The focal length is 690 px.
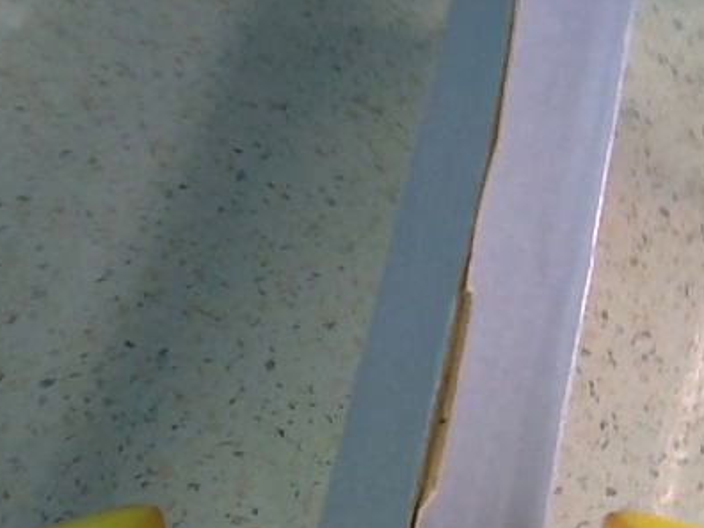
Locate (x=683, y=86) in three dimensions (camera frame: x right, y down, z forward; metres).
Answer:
(0.130, -0.069, 0.269)

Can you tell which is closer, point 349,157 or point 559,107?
point 559,107

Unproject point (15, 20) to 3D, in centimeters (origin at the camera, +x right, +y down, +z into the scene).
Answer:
(-13.2, -9.5, 27.7)

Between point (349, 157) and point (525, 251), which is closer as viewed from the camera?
point (525, 251)

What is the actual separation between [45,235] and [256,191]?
0.250ft

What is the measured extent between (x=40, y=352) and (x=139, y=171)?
0.073 meters

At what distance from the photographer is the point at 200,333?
0.237 metres

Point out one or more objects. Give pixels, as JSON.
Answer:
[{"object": "paper box", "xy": [514, 313]}]

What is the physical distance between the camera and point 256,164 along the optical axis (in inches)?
10.14

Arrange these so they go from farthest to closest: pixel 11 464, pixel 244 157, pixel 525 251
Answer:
pixel 244 157 → pixel 11 464 → pixel 525 251

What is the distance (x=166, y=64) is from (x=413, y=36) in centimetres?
9.6

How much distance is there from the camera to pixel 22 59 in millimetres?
271

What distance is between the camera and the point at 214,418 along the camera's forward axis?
0.748 ft

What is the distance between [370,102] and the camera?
0.266 m

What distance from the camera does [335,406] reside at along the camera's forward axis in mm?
230

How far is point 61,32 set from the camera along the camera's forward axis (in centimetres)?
27.5

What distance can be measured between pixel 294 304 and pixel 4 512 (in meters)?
0.114

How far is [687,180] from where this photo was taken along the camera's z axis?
0.256 m
